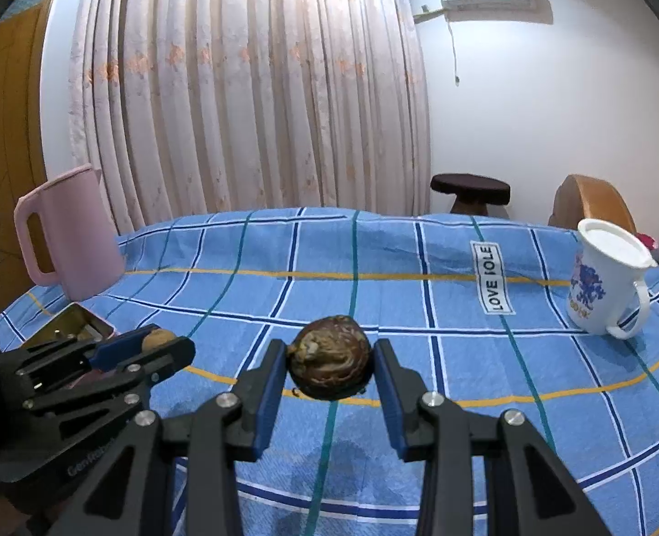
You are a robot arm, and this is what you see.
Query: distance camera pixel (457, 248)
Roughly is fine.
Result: Around 29 cm.
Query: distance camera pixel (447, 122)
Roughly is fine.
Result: Around 206 cm.
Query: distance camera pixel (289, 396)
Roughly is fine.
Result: Around 18 cm.
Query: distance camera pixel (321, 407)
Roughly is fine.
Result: Around 18 cm.
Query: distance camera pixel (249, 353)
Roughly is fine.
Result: Around 23 cm.
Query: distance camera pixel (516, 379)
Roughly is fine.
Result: Around 17 cm.
